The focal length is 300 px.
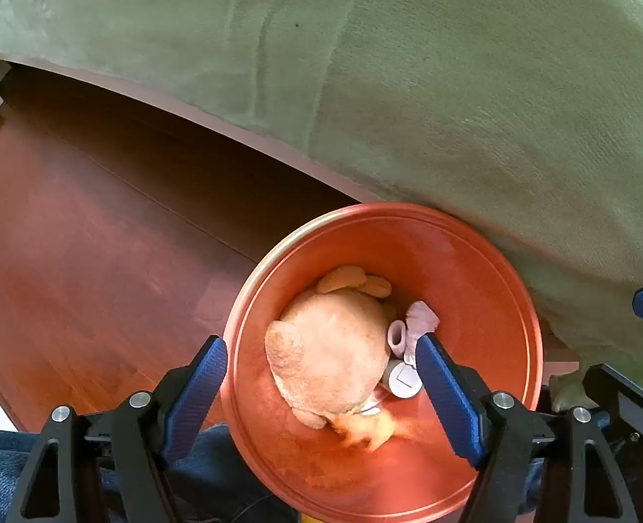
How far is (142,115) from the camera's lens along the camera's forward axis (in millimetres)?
472

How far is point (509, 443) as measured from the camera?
5.2 cm

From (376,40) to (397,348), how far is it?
0.923 ft

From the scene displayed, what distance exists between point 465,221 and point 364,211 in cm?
6.9

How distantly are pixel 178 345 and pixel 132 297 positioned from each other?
0.11 meters

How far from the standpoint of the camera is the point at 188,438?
0.07 metres

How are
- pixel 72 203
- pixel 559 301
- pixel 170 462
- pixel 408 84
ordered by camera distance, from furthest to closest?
pixel 72 203
pixel 559 301
pixel 408 84
pixel 170 462

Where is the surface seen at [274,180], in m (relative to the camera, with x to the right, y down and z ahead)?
(-0.072, -0.124, 0.449)

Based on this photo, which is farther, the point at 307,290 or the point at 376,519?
the point at 307,290

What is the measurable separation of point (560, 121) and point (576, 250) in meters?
0.09

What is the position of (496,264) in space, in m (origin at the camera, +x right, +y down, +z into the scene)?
(0.126, 0.002, 0.194)

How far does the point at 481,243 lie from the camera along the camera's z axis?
0.19m

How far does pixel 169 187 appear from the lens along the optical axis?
44.2 centimetres

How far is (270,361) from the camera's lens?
0.859 feet

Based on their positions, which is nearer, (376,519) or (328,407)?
(376,519)

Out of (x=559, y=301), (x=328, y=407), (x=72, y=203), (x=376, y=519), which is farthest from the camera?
(x=72, y=203)

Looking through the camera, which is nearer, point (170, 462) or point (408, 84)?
point (170, 462)

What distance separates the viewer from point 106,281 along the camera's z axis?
40.1 centimetres

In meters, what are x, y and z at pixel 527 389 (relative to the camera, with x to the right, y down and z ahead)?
(0.154, 0.095, 0.175)

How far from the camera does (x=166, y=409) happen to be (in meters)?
0.07

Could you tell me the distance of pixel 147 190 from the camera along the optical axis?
17.32 inches

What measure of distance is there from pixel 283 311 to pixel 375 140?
0.18 m

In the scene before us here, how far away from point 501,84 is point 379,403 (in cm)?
31.7
